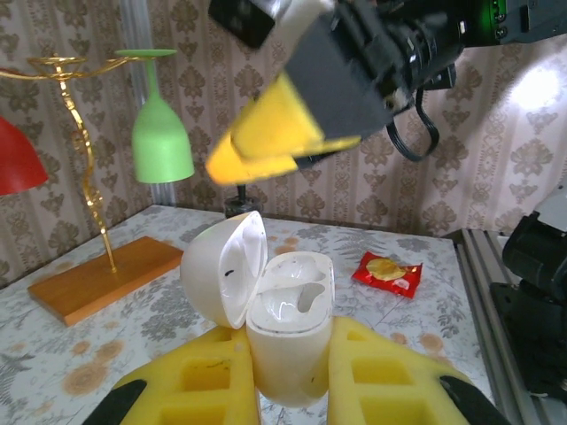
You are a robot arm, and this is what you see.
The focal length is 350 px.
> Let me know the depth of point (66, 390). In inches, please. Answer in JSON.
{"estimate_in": 14.7}
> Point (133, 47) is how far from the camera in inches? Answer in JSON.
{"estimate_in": 30.2}
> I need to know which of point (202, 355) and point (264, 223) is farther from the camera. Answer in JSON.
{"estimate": "point (264, 223)"}
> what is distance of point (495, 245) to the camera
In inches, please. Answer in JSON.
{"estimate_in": 25.6}
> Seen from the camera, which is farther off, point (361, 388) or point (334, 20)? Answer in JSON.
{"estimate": "point (334, 20)"}
